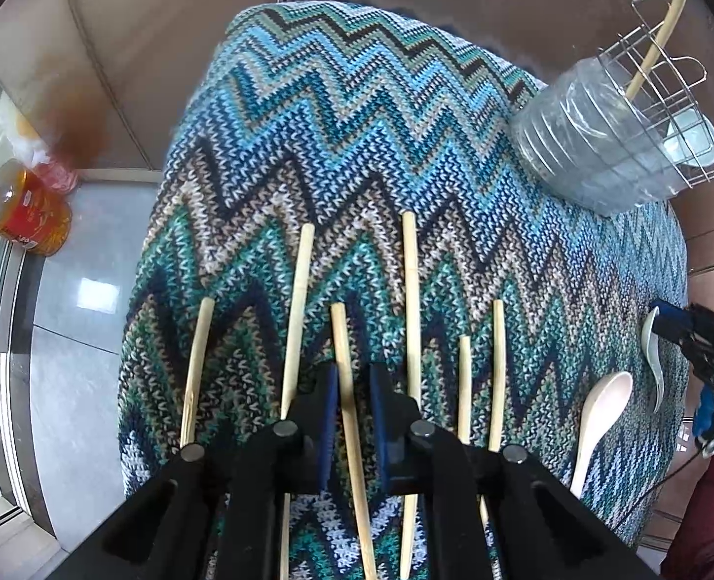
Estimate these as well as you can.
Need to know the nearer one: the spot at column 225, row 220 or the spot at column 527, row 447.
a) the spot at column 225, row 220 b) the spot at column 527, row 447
a
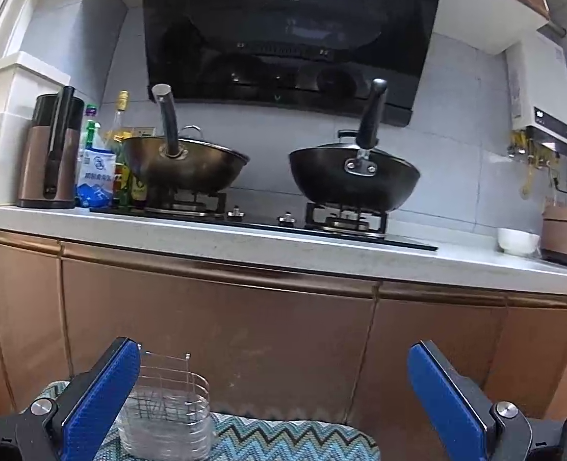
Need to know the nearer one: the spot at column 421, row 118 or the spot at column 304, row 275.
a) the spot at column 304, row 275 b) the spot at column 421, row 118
a
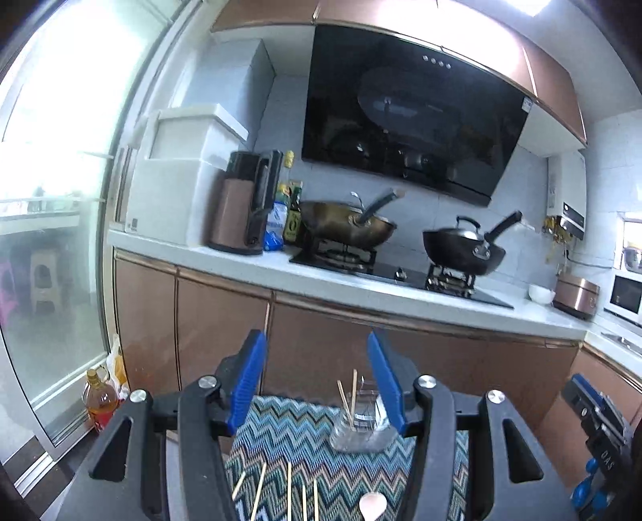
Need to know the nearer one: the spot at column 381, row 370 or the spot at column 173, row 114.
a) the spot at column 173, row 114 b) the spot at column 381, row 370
b
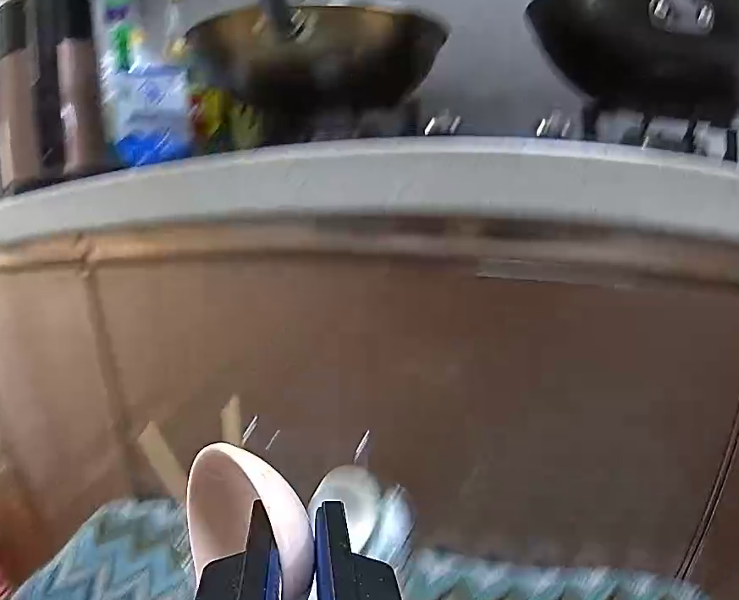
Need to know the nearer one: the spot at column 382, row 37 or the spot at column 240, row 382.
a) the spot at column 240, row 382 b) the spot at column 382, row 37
a
